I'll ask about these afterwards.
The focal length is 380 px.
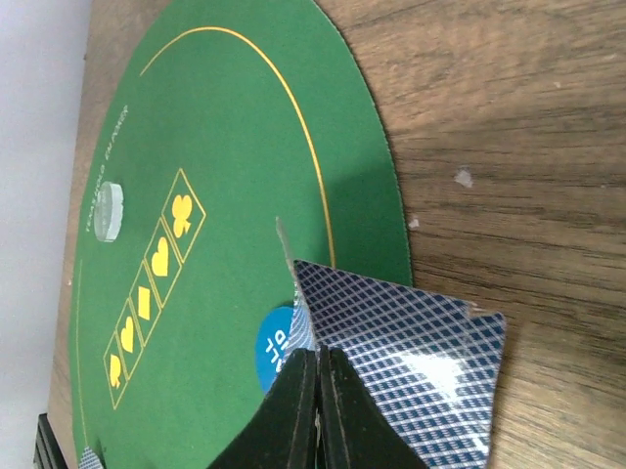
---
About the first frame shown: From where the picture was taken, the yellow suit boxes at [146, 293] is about 12.0 inches away.
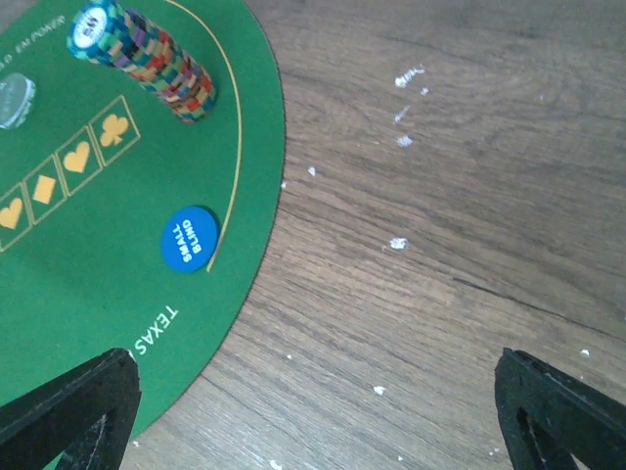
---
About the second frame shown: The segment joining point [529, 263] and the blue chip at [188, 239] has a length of 8.7 inches.
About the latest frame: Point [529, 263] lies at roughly 8.0 inches from the camera.
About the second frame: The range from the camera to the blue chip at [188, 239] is 11.0 inches.
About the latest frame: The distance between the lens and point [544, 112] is 8.6 inches.
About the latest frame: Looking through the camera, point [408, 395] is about 8.2 inches away.
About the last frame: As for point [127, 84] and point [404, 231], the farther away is point [127, 84].
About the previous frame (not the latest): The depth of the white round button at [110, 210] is 14.1 inches.
